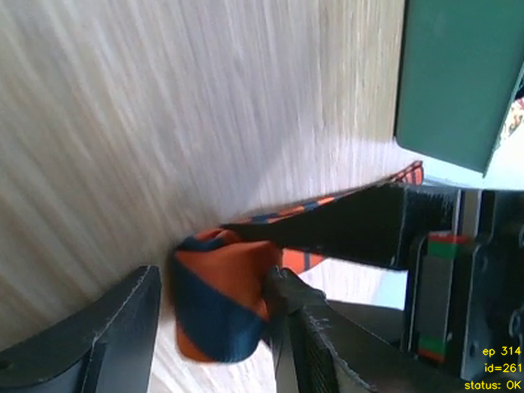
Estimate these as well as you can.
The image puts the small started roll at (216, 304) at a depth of 14.8 cm.
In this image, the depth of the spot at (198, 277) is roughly 14.8 cm.
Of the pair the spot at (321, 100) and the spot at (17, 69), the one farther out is the spot at (321, 100).
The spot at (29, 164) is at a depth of 9.6 cm.
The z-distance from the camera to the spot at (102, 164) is 11.6 cm.
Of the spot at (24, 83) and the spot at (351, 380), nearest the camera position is the spot at (351, 380).
